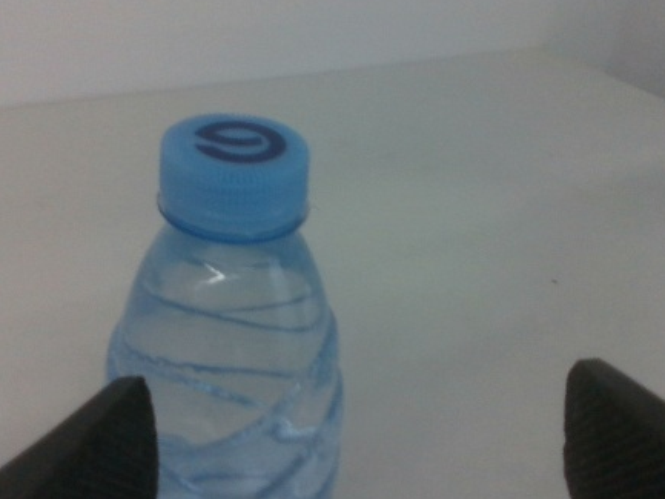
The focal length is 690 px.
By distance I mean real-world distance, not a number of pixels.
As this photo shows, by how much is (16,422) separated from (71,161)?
25.0cm

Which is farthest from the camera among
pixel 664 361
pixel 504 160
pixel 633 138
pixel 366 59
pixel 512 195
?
pixel 366 59

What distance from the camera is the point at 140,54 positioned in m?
0.583

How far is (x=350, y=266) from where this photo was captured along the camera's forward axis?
415mm

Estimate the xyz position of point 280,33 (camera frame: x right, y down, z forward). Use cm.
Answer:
(-4.8, -19.9, 63.9)

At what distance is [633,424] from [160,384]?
9.94 inches

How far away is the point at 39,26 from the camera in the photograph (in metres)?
0.531

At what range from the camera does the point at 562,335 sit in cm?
37.6

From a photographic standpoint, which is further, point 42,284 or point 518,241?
point 518,241

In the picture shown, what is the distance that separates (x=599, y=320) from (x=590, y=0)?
58.1 centimetres

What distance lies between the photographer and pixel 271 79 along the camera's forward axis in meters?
0.662

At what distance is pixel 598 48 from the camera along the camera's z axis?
0.886m

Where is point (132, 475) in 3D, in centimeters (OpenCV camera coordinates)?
(-3.0, 3.4, 10.7)

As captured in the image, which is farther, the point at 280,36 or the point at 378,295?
the point at 280,36

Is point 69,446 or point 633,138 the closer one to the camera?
point 69,446

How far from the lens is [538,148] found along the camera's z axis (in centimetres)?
58.7

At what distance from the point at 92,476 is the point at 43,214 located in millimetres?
370

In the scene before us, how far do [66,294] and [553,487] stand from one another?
9.92 inches

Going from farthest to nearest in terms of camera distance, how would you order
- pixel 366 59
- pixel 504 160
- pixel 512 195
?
pixel 366 59
pixel 504 160
pixel 512 195

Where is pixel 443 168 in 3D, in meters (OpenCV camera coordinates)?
(0.086, -0.064, 0.541)

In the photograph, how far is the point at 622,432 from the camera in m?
0.097

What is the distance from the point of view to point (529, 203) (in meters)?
0.502

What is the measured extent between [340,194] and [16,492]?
1.366 feet
